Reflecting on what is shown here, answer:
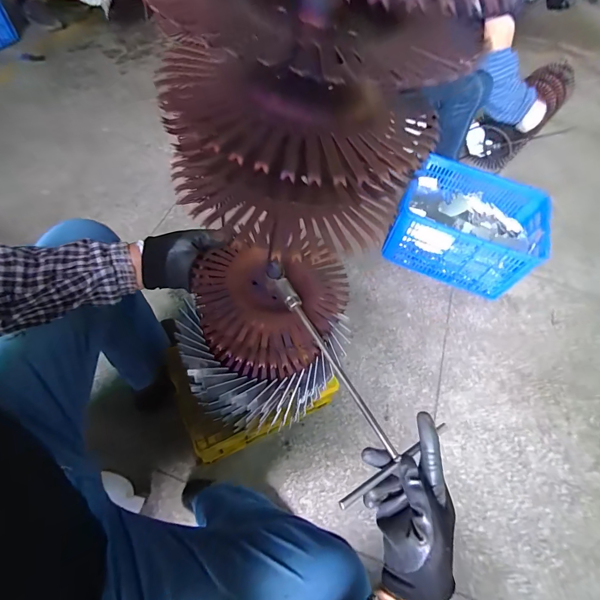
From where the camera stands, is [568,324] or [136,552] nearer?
[136,552]

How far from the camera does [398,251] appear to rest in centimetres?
121.3

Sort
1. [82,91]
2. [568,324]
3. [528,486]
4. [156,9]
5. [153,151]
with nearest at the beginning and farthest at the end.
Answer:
[528,486], [568,324], [153,151], [82,91], [156,9]

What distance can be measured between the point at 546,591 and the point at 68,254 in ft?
3.95

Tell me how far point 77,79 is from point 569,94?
2.22 meters

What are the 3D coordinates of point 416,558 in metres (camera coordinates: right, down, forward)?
(0.121, 0.268, 0.353)

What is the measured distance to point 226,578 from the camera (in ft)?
1.40

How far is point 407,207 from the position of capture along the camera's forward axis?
111.4 centimetres

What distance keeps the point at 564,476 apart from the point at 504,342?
39.8 centimetres

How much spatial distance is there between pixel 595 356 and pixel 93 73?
2.21 meters

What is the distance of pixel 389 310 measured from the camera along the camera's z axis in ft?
3.81

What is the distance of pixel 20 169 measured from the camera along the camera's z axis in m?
1.22

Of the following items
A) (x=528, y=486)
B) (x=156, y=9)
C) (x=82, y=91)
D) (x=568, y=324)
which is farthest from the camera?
(x=156, y=9)

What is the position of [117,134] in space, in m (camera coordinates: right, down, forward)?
(-0.713, -0.647, 1.330)

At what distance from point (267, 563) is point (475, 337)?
0.96 m

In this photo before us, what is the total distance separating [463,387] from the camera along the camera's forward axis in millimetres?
1050

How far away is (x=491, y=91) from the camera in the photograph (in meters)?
1.08

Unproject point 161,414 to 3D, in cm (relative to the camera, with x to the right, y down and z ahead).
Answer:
(-39.3, 32.5, 96.5)

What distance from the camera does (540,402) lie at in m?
1.04

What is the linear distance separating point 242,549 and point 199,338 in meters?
0.33

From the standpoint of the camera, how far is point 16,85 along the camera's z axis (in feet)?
4.50

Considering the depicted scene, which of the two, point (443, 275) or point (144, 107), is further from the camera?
point (144, 107)

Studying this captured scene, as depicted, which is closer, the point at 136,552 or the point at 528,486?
the point at 136,552
